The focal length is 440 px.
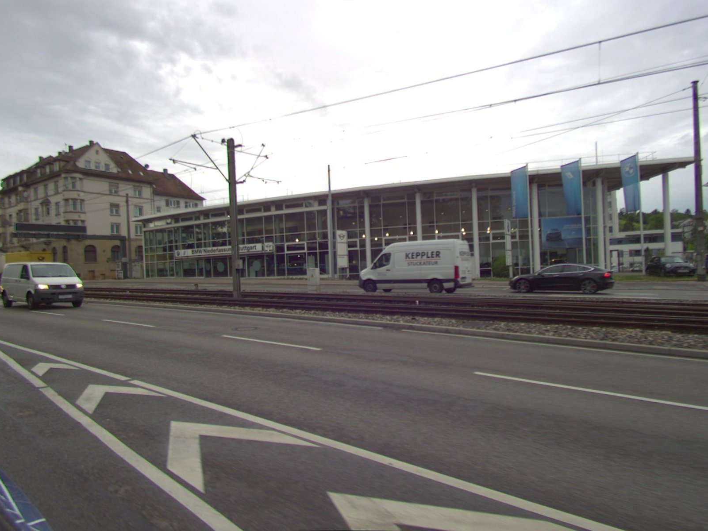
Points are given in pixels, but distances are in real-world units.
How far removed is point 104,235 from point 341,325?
236 ft

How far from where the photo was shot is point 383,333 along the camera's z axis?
10.3 meters

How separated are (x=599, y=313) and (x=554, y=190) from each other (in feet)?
104

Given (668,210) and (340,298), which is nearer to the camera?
(340,298)

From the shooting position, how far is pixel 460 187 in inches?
1671

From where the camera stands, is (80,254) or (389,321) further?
(80,254)

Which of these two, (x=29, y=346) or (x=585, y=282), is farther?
(x=585, y=282)

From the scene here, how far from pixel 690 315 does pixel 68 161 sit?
82.2 m

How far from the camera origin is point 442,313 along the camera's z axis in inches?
492

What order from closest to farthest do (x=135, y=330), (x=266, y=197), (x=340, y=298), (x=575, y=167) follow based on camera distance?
1. (x=135, y=330)
2. (x=340, y=298)
3. (x=575, y=167)
4. (x=266, y=197)

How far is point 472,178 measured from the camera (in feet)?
128

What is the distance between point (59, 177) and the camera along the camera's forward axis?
68839 millimetres

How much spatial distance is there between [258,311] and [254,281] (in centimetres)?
2924

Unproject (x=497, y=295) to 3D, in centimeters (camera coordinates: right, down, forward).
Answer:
(579, 119, 1790)

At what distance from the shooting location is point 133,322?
12.9 metres

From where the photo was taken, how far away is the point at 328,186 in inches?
1659

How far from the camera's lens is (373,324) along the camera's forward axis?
1158 centimetres

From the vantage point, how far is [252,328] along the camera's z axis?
1123 cm

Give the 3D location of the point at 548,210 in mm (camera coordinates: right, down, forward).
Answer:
(17992, -4900, 41017)

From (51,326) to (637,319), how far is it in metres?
15.3

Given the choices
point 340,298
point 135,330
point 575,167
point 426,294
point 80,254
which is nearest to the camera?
point 135,330

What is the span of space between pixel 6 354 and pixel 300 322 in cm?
649

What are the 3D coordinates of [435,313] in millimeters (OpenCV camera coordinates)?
(2315, 1337, 12629)
